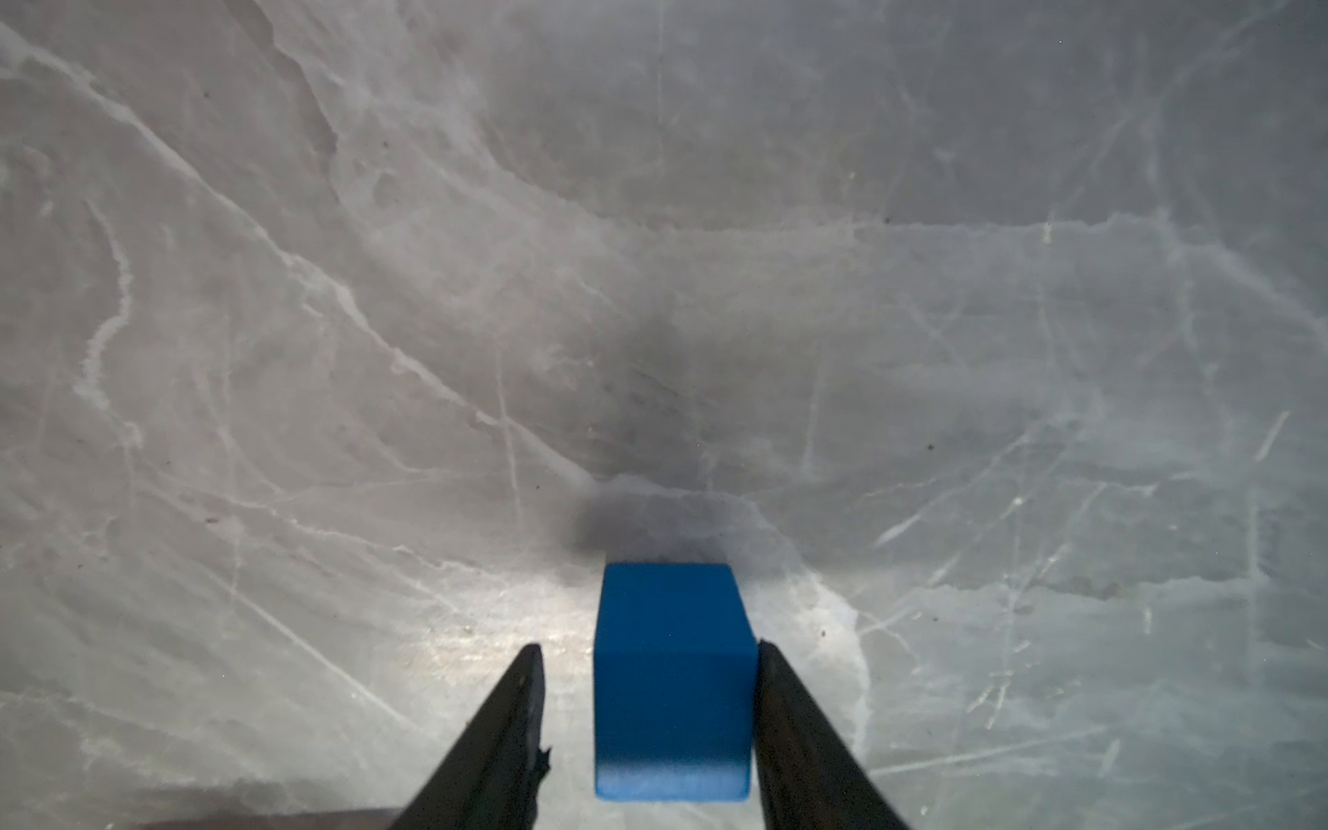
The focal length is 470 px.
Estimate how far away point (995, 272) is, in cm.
9.9
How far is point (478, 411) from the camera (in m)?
0.104
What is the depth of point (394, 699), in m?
0.118
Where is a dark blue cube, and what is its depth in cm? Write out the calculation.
Location: (675, 644)
Endpoints: (594, 681), (754, 683)
Span in the image = √((754 - 594)² + (683 - 681)²) = 160 px
Real span ≈ 2.8 cm
Distance = focal length × real span / span in the image = 470 × 2.8 / 160 = 8.2 cm
